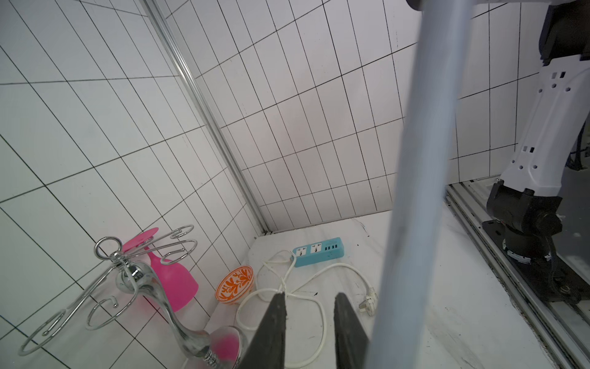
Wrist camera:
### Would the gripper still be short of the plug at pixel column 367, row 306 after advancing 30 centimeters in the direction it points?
no

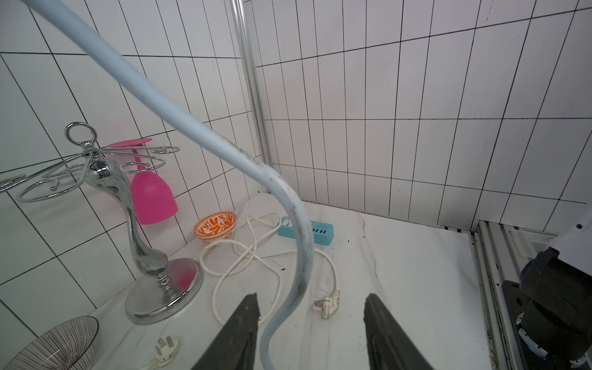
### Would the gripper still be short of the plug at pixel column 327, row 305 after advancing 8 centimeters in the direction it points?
yes

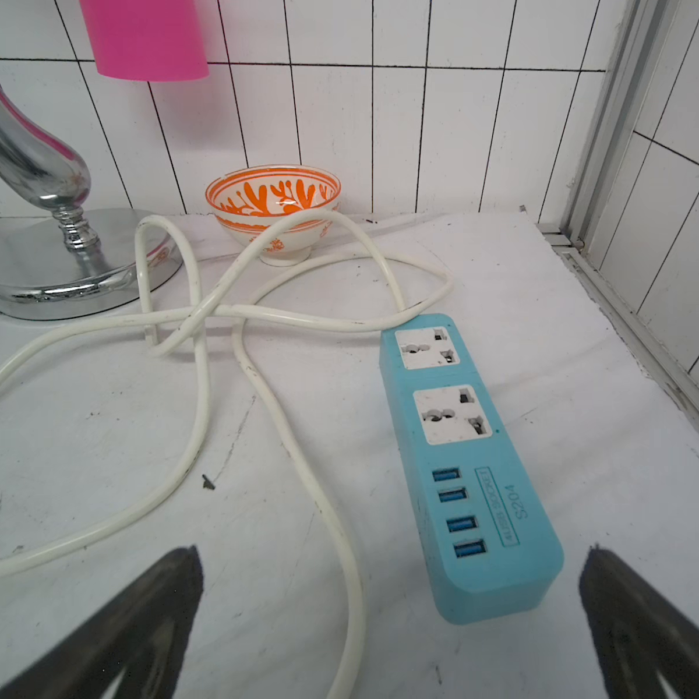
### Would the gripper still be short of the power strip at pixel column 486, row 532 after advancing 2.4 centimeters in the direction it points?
yes

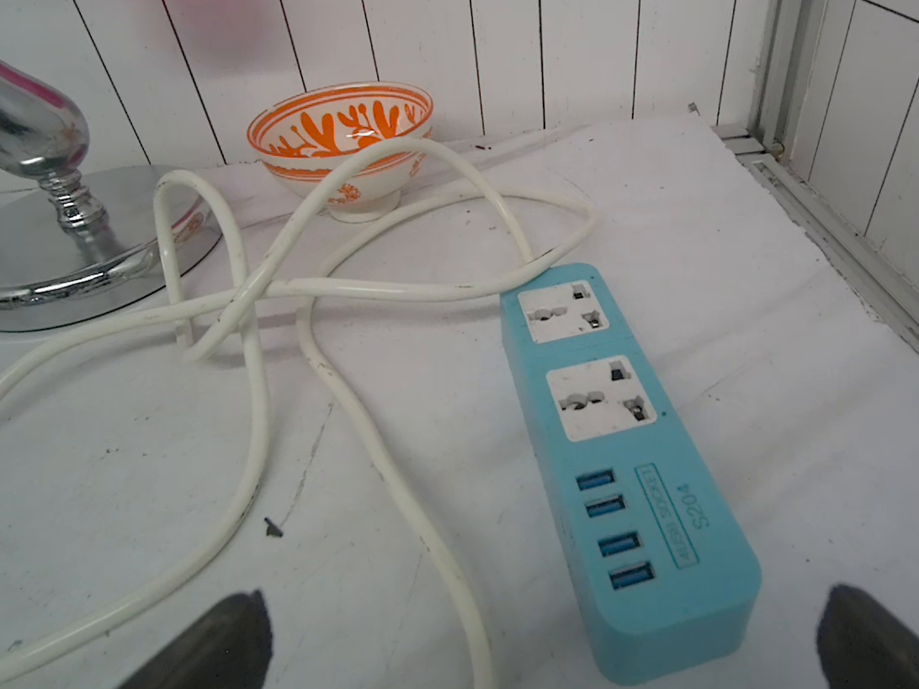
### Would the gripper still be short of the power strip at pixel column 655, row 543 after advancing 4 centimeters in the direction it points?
yes

